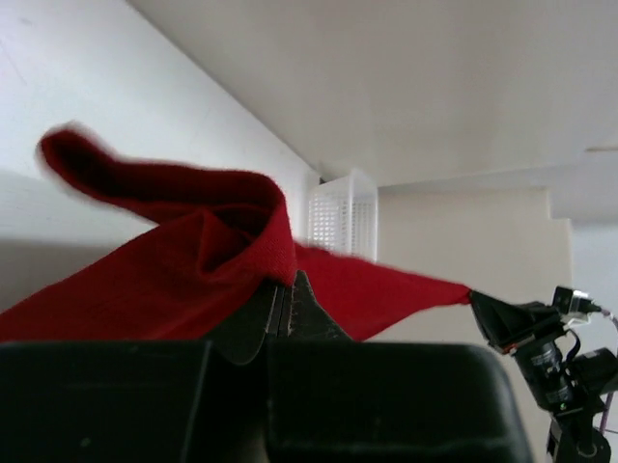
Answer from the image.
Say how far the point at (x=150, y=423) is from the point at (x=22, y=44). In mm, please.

About 362 millimeters apart.

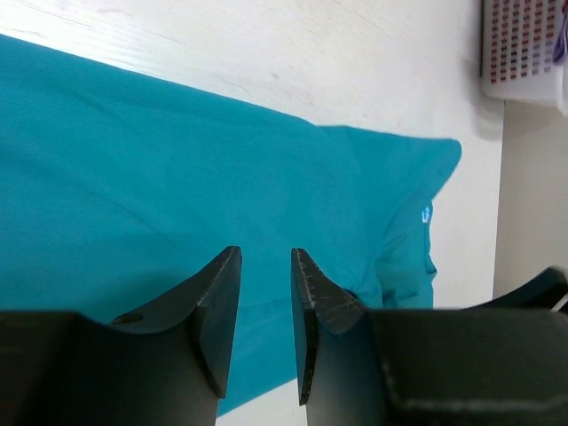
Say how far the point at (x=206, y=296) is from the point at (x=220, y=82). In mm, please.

About 165 millimeters apart.

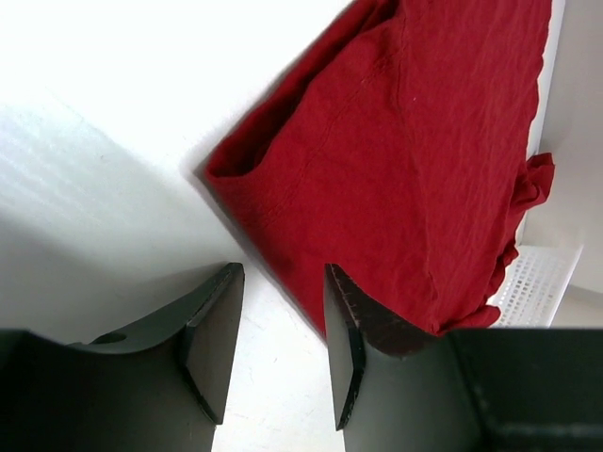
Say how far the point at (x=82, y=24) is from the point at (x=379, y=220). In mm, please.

About 179 millimeters apart.

